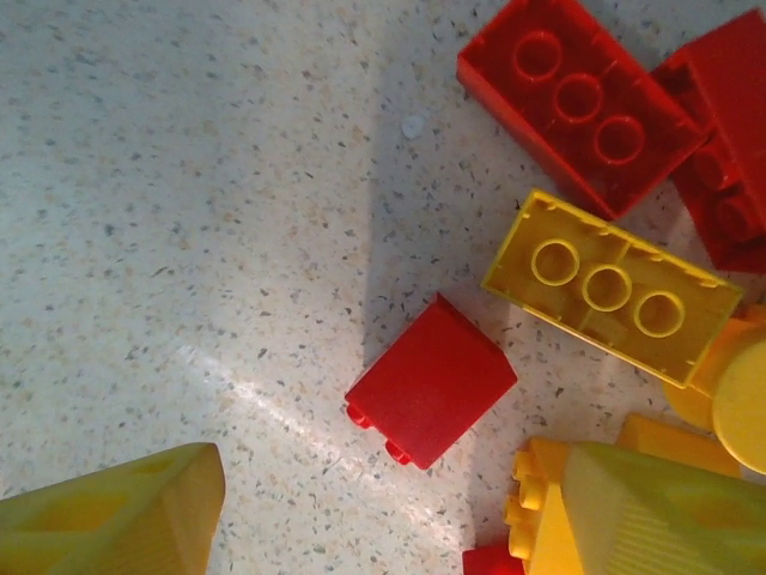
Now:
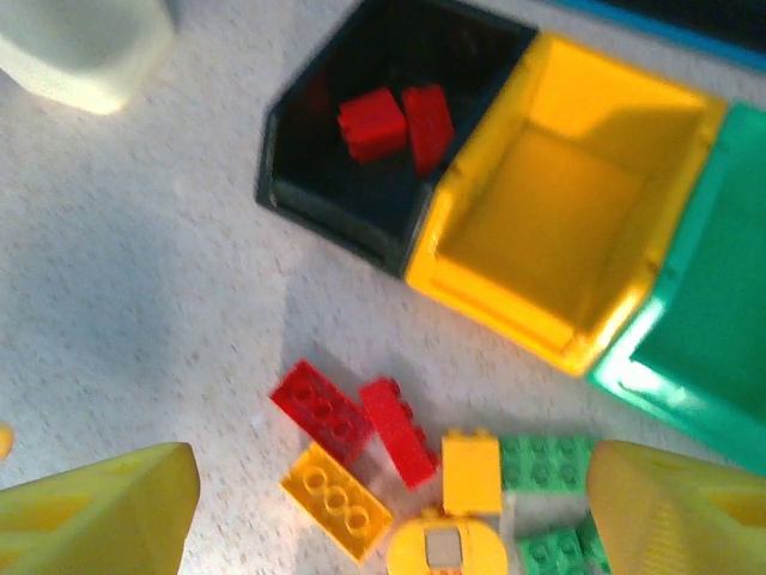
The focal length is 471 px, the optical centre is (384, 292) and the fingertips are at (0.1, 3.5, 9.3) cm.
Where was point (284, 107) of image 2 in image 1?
out of view
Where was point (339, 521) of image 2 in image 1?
[619, 322]
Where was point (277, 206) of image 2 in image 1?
out of view
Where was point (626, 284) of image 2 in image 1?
out of view
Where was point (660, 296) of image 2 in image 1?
out of view
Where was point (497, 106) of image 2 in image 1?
out of view
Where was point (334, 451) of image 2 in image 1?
[600, 185]
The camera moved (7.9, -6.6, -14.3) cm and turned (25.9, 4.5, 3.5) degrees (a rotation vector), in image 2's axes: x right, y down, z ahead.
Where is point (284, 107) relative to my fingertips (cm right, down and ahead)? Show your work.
Same point in image 1: out of view, so can't triangulate
Estimated depth ≈ 29.1 cm
Right of the camera = (x - centre x) × depth / focal length = (284 - 384) × 29.1 / 471 = -6.2 cm
Down from the camera = (y - centre y) × depth / focal length = (107 - 292) × 29.1 / 471 = -11.4 cm
Offset = (right, down, depth) - fingertips = (-6.2, -11.4, 29.1) - (0.1, 3.5, 9.3) = (-6.3, -14.9, 19.8) cm
Between the fingers? no
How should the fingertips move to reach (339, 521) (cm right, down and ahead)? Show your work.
Same point in image 1: (619, 322)
Lens distortion: small
With the camera's turn undone = (619, 322) rotated by (-25.9, -4.5, -3.5) degrees = (610, 537)
Shift in x = 610 - 339 = 271 px
Pixels from centre = 610 - 384 = 226 px
Depth = (focal length × move right - pixels from centre × move ahead) / shift = (471 × 7.9 - 226 × (-14.3)) / 271 = (3720.9 - (-3231.8)) / 271 = 6952.7 / 271 = 25.7 cm
Right of the camera ≈ -2.5 cm
Down from the camera ≈ 12.6 cm
Offset = (right, down, depth) - fingertips = (-2.5, 12.6, 25.7) - (0.1, 3.5, 9.3) = (-2.6, 9.1, 16.4) cm
Between the fingers? no
